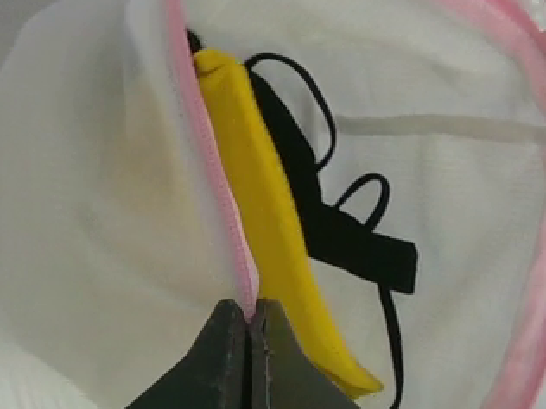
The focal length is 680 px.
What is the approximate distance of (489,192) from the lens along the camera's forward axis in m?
0.24

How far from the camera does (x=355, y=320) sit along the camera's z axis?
247 mm

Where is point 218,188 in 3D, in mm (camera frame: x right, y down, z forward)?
(-11, -3, 132)

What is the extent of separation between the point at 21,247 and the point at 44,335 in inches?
1.35

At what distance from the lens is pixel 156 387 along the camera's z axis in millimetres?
93

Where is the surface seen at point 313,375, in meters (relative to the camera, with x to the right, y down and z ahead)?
(0.006, 0.025, 0.098)

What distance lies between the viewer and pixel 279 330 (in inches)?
4.69

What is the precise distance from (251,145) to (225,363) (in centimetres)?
7.5

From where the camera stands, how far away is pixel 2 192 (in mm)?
230

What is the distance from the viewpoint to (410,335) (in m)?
0.25

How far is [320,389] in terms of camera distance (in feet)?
0.30

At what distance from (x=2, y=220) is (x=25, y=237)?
0.043 ft

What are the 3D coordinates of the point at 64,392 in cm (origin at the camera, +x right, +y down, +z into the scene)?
(-8.1, 7.3, 25.6)

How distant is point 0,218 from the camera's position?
230 mm

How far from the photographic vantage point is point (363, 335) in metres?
0.25

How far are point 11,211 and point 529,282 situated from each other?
0.600ft
